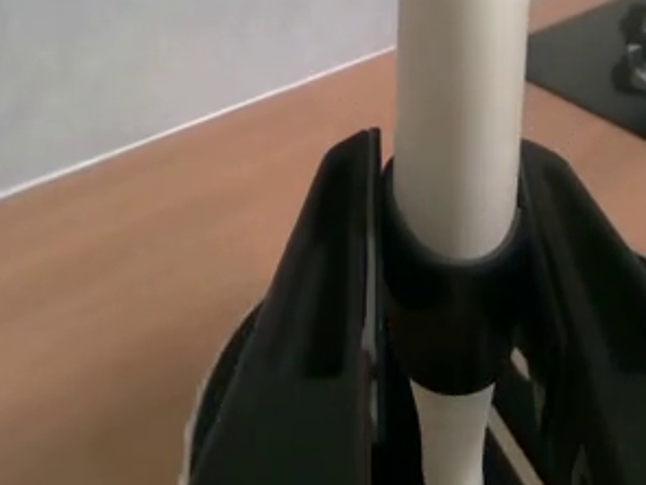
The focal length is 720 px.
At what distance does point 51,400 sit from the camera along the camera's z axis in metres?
0.43

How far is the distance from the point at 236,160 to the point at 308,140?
6.3cm

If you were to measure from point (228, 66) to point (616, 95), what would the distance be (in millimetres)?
329

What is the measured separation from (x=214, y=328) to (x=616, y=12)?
488mm

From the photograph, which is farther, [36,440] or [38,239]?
[38,239]

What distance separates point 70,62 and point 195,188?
136 millimetres

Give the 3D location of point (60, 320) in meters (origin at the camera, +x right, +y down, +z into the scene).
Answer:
(-0.168, 0.049, 0.481)

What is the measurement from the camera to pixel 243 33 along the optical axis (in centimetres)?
60.9

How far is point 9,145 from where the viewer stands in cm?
58.6

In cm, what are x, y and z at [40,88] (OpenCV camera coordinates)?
(-21.8, -12.0, 56.8)

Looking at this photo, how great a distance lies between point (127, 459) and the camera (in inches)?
15.66

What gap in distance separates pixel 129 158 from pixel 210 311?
8.11 inches

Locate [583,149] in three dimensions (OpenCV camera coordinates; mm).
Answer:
(191, -68, 501)

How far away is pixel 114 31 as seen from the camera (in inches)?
22.13

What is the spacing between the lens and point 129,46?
0.57 m

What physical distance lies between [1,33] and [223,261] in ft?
0.77

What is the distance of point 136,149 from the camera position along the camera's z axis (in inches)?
25.01

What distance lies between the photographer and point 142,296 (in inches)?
19.44

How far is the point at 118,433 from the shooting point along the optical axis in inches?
16.14
